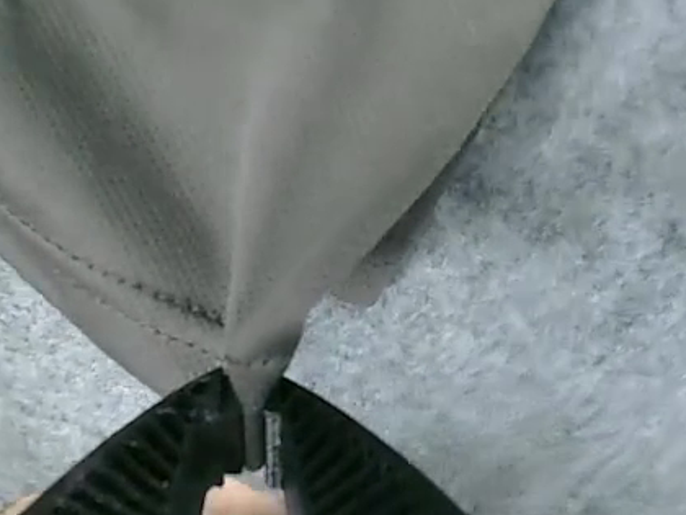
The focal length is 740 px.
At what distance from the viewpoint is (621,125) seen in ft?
0.496

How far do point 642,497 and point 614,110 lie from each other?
11.2cm

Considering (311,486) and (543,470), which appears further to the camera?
(543,470)

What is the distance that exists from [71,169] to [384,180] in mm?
63

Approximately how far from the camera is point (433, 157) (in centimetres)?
14.7

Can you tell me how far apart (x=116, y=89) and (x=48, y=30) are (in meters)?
0.016

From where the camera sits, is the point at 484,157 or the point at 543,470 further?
the point at 543,470

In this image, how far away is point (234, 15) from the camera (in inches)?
5.43

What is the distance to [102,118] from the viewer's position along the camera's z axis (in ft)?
0.481

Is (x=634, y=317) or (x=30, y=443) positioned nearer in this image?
(x=634, y=317)

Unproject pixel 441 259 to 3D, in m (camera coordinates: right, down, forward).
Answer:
(0.022, 0.000, 0.167)

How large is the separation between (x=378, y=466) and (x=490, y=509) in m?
0.114

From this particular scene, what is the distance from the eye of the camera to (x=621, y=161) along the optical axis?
0.155m

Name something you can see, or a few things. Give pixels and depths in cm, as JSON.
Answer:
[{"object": "olive shirt", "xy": [190, 111], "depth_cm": 14.6}]

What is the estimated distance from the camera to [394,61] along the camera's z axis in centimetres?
13.9

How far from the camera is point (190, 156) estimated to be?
149 mm

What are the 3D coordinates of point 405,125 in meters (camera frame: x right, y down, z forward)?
(0.012, -0.025, 0.144)

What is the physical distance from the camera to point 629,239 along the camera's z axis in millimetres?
164
